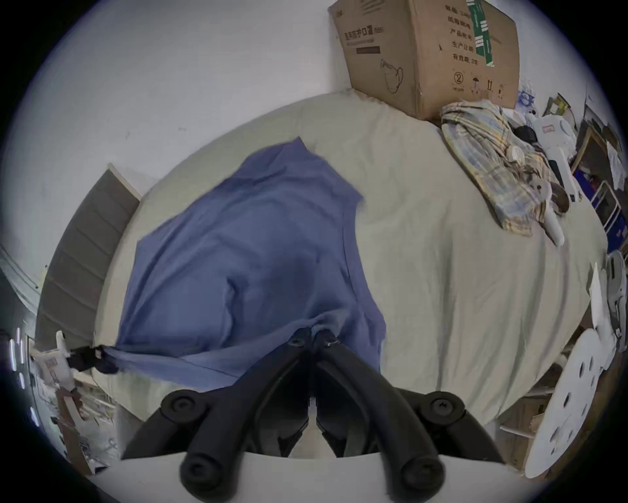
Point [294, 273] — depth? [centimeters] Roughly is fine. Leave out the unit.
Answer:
23
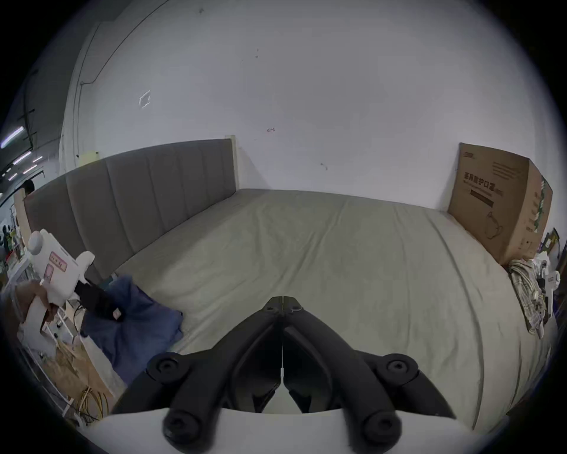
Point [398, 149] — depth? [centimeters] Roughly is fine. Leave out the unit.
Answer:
76
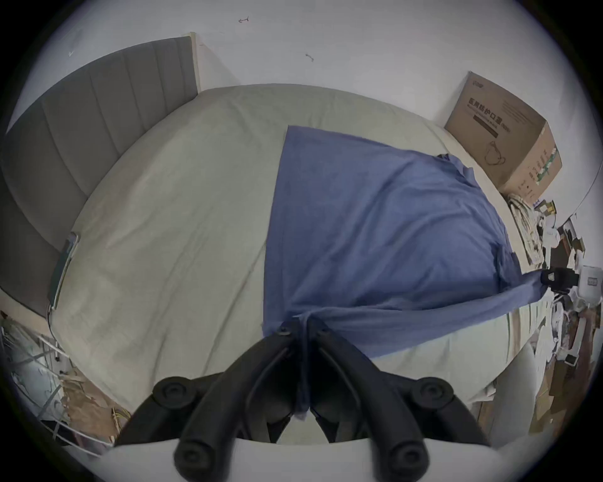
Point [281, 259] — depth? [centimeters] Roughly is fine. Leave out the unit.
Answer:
20
